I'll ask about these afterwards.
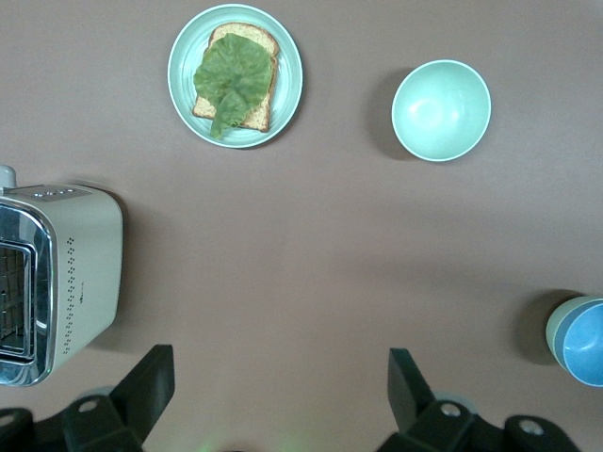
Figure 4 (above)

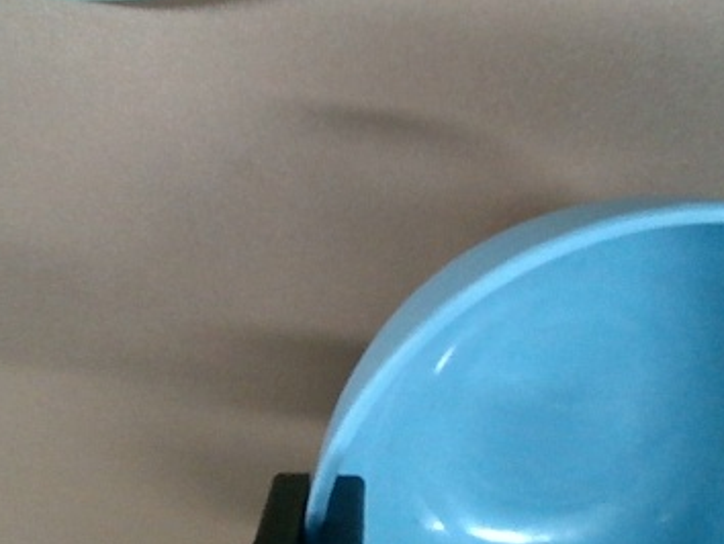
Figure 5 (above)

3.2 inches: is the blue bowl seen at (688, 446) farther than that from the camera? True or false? true
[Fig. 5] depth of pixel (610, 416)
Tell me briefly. Depth: 8 inches.
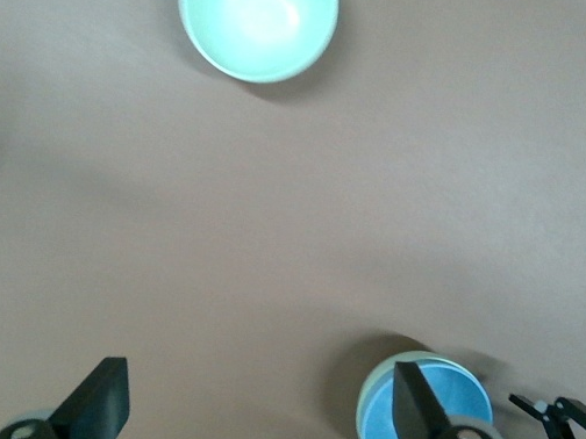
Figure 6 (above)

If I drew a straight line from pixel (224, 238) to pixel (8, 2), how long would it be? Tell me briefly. Close to 12 inches.
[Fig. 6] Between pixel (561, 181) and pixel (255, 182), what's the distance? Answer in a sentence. That's roughly 13 inches.
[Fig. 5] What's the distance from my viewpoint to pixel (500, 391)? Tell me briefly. About 8 inches from the camera.
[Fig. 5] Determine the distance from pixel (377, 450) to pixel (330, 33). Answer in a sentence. My estimate is 4 inches.
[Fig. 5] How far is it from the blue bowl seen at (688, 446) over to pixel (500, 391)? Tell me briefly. Around 2 inches, point to point.
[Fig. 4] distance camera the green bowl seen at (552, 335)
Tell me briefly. Around 22 inches.
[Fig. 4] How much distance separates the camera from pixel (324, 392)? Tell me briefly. Roughly 26 inches from the viewpoint.
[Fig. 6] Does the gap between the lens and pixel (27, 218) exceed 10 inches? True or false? true
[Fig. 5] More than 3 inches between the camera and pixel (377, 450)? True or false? true
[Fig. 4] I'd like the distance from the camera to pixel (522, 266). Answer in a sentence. Pixel (522, 266) sits about 23 inches away.
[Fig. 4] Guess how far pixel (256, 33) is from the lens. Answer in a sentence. I'd estimate 20 inches.
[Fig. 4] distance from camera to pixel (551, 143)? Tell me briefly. 22 inches from the camera.
